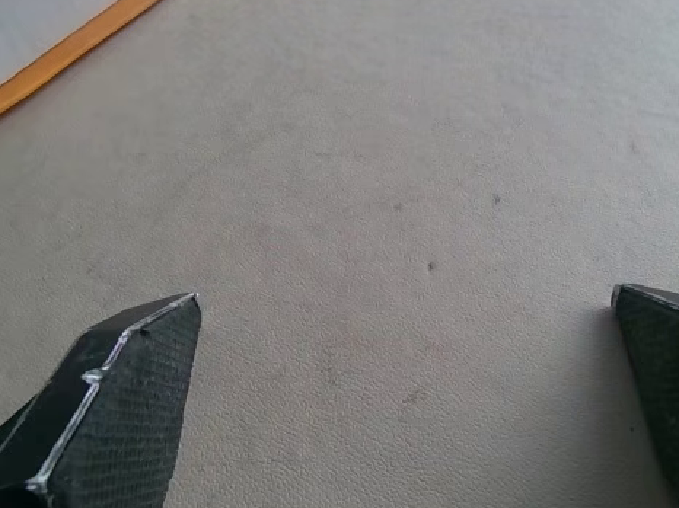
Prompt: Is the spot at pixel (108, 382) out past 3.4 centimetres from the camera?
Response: yes

